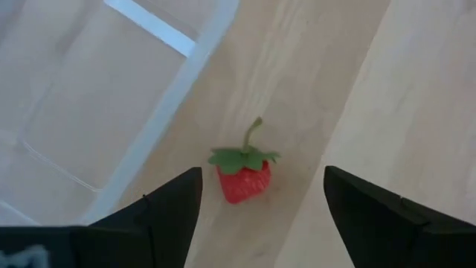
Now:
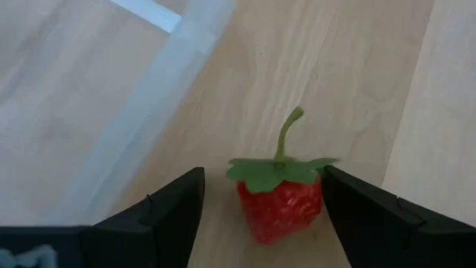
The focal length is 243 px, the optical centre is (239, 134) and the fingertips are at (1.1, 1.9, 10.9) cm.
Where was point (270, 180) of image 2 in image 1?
[236, 166]
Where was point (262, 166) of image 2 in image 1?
[233, 155]
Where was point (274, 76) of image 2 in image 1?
[250, 85]
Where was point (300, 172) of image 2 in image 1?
[256, 161]
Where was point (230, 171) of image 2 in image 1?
[211, 159]
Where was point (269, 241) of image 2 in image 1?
[235, 202]
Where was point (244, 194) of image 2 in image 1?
[219, 174]
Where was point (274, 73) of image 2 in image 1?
[250, 83]
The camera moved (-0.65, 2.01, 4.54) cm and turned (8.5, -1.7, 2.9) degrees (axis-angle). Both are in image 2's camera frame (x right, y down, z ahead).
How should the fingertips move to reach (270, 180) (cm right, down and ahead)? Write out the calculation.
In image 1: (236, 166)
Lens distortion: small
Corrected for the turn = (236, 166) rotated by (-8.5, 1.7, -2.9) degrees = (246, 204)
Shift in x = 246 - 270 = -24 px
Pixels from centre = 246 - 239 = 7 px
Depth = (focal length * move right - pixels from centre * move ahead) / shift = (243 * (-0.65) - 7 * 4.54) / (-24) = (-157.95 - 31.78) / (-24) = -189.73 / (-24) = 7.9 cm
Right of the camera = (x - centre x) * depth / focal length = (270 - 239) * 7.9 / 243 = 1.0 cm
Down from the camera = (y - centre y) * depth / focal length = (180 - 134) * 7.9 / 243 = 1.5 cm
Offset = (right, down, depth) - fingertips = (1.0, 1.5, 7.9) - (1.1, 1.9, 10.9) = (-0.1, -0.4, -3.0) cm
Between the fingers? maybe
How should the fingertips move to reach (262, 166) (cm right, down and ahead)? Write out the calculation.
In image 1: (233, 155)
Lens distortion: small
Corrected for the turn = (233, 155) rotated by (-8.5, 1.7, -2.9) degrees = (242, 192)
Shift in y = 192 - 166 = 26 px
Pixels from centre = 192 - 134 = 58 px
Depth = (focal length * move down - pixels from centre * move ahead) / shift = (243 * 2.01 - 58 * 4.54) / 26 = (488.43 - 263.32) / 26 = 225.11 / 26 = 8.7 cm
Right of the camera = (x - centre x) * depth / focal length = (262 - 239) * 8.7 / 243 = 0.8 cm
Down from the camera = (y - centre y) * depth / focal length = (166 - 134) * 8.7 / 243 = 1.1 cm
Offset = (right, down, depth) - fingertips = (0.8, 1.1, 8.7) - (1.1, 1.9, 10.9) = (-0.3, -0.8, -2.2) cm
Between the fingers? maybe
